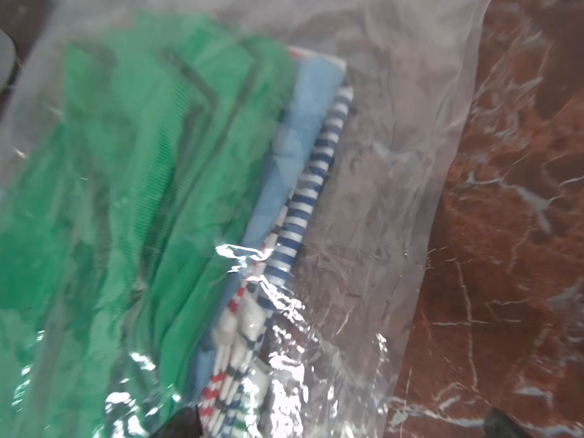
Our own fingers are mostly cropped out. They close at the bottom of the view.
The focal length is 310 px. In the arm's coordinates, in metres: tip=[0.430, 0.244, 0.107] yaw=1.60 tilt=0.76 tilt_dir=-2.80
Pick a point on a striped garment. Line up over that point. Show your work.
Striped garment: pixel (228, 404)
Where the gripper would land: (381, 379)
Gap right in the picture: about -0.083 m
Gap up in the picture: about -0.014 m
Picture right, in the arm's axes = (cos(yaw), sin(yaw)) = (cos(1.60), sin(1.60)) = (-0.029, 1.000)
Picture up, in the arm's axes = (-sin(yaw), cos(yaw)) = (-1.000, -0.029)
Move = gap right * picture right + gap up * picture up = -0.083 * (-0.029, 1.000) + (-0.014) * (-1.000, -0.029) = (0.016, -0.083) m
Target = tip + move = (0.430, 0.244) + (0.016, -0.083) = (0.446, 0.161) m
Length of the move = sqrt(0.016^2 + (-0.083)^2) = 0.085 m
Already lined up (within 0.02 m)? 0.085 >= 0.02, so no
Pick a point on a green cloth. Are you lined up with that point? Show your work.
Green cloth: pixel (135, 188)
Where the gripper would land: (381, 379)
Gap right in the picture: about -0.117 m
Gap up in the picture: about 0.090 m
Picture right, in the arm's axes = (cos(yaw), sin(yaw)) = (cos(1.60), sin(1.60)) = (-0.029, 1.000)
Picture up, in the arm's axes = (-sin(yaw), cos(yaw)) = (-1.000, -0.029)
Move = gap right * picture right + gap up * picture up = -0.117 * (-0.029, 1.000) + 0.090 * (-1.000, -0.029) = (-0.087, -0.120) m
Target = tip + move = (0.430, 0.244) + (-0.087, -0.120) = (0.343, 0.124) m
Length of the move = sqrt((-0.087)^2 + (-0.120)^2) = 0.148 m
Lined up (within 0.02 m)? 0.148 >= 0.02, so no
